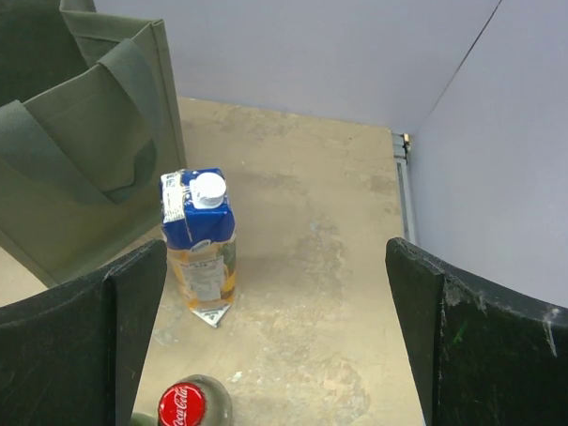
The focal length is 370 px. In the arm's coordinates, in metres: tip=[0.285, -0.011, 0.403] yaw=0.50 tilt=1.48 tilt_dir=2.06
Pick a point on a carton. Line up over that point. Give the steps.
Carton: pixel (199, 248)
Where the gripper would land: (244, 385)
Offset right in the image ≈ -0.056 m
Offset up in the image ≈ 0.100 m
Image right, in the arm's axes = (cos(yaw), sin(yaw)) = (cos(0.50), sin(0.50)) = (0.878, 0.479)
Image up, in the arm's axes = (-sin(yaw), cos(yaw)) = (-0.479, 0.878)
Move = offset right × image right + offset up × image up = -0.056 × (0.878, 0.479) + 0.100 × (-0.479, 0.878) = (-0.097, 0.061) m
New position = tip + move = (0.285, -0.011) + (-0.097, 0.061) = (0.188, 0.050) m
Distance to move = √((-0.097)² + 0.061²) = 0.115 m
Lined up before the move (within 0.02 m)? 0.115 ≥ 0.02, so no
